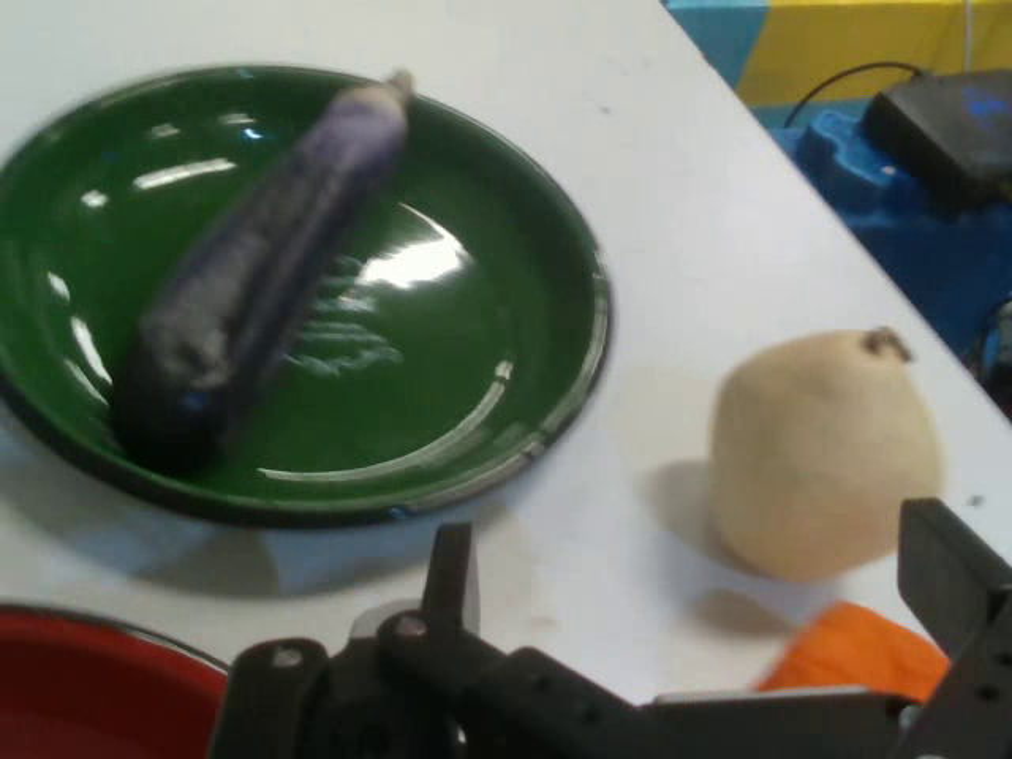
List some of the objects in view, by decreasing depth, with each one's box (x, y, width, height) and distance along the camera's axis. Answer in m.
- blue plastic crate: [770, 111, 242, 245]; 1.015 m
- green plate: [0, 66, 610, 461]; 0.377 m
- purple eggplant: [109, 73, 302, 398]; 0.303 m
- beige round fruit: [712, 329, 230, 251]; 0.282 m
- orange cloth: [757, 602, 192, 98]; 0.265 m
- red plate: [0, 606, 226, 153]; 0.251 m

